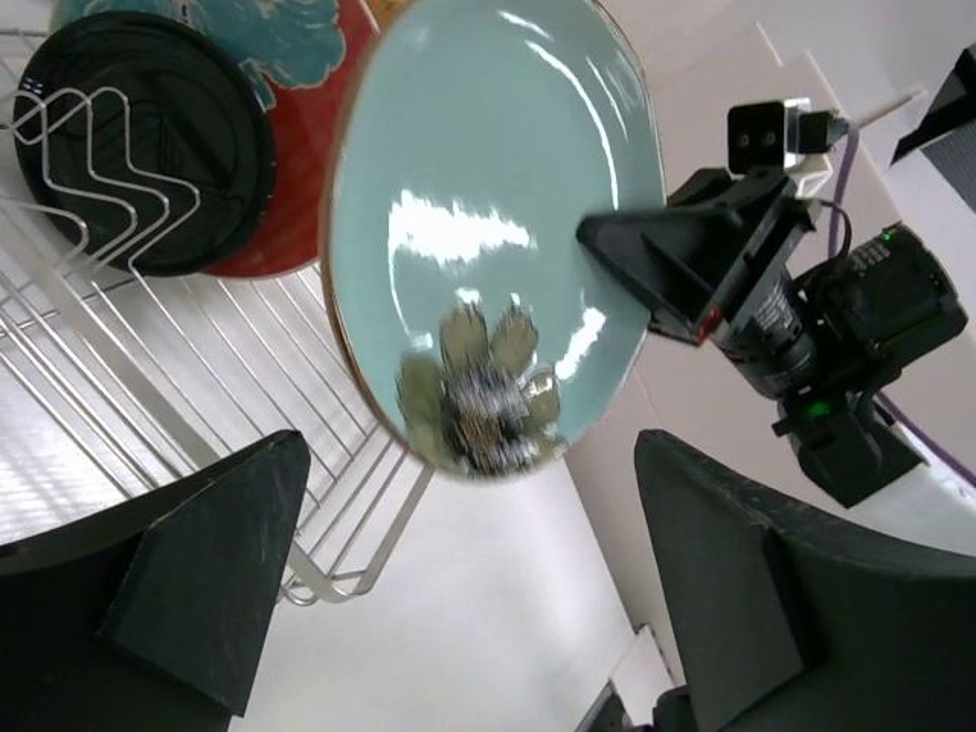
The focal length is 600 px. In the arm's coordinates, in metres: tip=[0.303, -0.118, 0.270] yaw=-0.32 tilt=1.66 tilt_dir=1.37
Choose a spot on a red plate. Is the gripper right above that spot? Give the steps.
Red plate: pixel (305, 92)
Spot straight below the gripper: left of the image
Error right in the image: about -0.060 m, after correcting for the viewing angle (in raw pixels, the point is right of the landing spot)
Error up in the image: about 0.292 m
Image right, in the arm's axes = (cos(yaw), sin(yaw)) = (cos(-0.32), sin(-0.32)) = (0.949, -0.315)
Image up, in the arm's axes = (-sin(yaw), cos(yaw)) = (0.315, 0.949)
Move = error right * image right + error up * image up = -0.060 * (0.949, -0.315) + 0.292 * (0.315, 0.949) = (0.035, 0.296) m
New position = tip + move = (0.303, -0.118) + (0.035, 0.296) = (0.338, 0.178) m
Distance to move = sqrt(0.035^2 + 0.296^2) = 0.298 m
Lined up (within 0.02 m)? 0.298 >= 0.02, so no
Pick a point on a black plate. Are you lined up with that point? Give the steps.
Black plate: pixel (138, 138)
Spot straight below the gripper: left of the image
Error right in the image: about -0.106 m, after correcting for the viewing angle (in raw pixels, the point is right of the landing spot)
Error up in the image: about 0.249 m
Image right, in the arm's axes = (cos(yaw), sin(yaw)) = (cos(-0.32), sin(-0.32)) = (0.949, -0.315)
Image up, in the arm's axes = (-sin(yaw), cos(yaw)) = (0.315, 0.949)
Move = error right * image right + error up * image up = -0.106 * (0.949, -0.315) + 0.249 * (0.315, 0.949) = (-0.022, 0.270) m
New position = tip + move = (0.303, -0.118) + (-0.022, 0.270) = (0.281, 0.152) m
Distance to move = sqrt((-0.022)^2 + 0.270^2) = 0.271 m
Lined up (within 0.02 m)? 0.271 >= 0.02, so no
